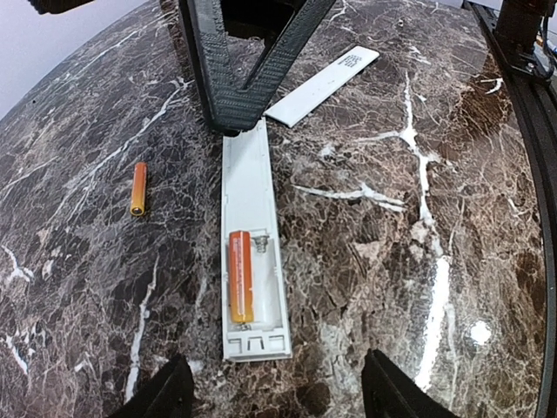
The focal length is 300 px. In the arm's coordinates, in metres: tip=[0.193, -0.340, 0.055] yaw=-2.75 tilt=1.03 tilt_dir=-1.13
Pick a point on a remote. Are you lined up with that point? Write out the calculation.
Remote: at (248, 192)
Spot straight below the gripper: (286, 375)
Offset right in the picture: about -0.017 m
Offset up in the picture: about 0.093 m
Picture right, in the arm's axes = (cos(yaw), sin(yaw)) = (cos(-2.75), sin(-2.75)) = (-0.924, -0.382)
Picture up, in the arm's axes = (-sin(yaw), cos(yaw)) = (0.382, -0.924)
Move = offset right * picture right + offset up * picture up = -0.017 * (-0.924, -0.382) + 0.093 * (0.382, -0.924) = (0.051, -0.079) m
Target = tip + move = (0.193, -0.340) + (0.051, -0.079) = (0.244, -0.419) m
Length of the move = sqrt(0.051^2 + (-0.079)^2) = 0.094 m
Lined up (within 0.02 m)? 0.094 >= 0.02, so no
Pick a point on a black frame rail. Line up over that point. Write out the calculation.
Black frame rail: at (522, 104)
Spot straight below the gripper: (286, 375)
Offset right in the picture: about 0.258 m
Offset up in the picture: about 0.203 m
Picture right, in the arm's axes = (cos(yaw), sin(yaw)) = (cos(-2.75), sin(-2.75)) = (-0.924, -0.382)
Picture up, in the arm's axes = (-sin(yaw), cos(yaw)) = (0.382, -0.924)
Move = offset right * picture right + offset up * picture up = 0.258 * (-0.924, -0.382) + 0.203 * (0.382, -0.924) = (-0.161, -0.286) m
Target = tip + move = (0.193, -0.340) + (-0.161, -0.286) = (0.032, -0.626) m
Length of the move = sqrt((-0.161)^2 + (-0.286)^2) = 0.328 m
Lined up to begin with (within 0.02 m)? 0.328 >= 0.02, so no
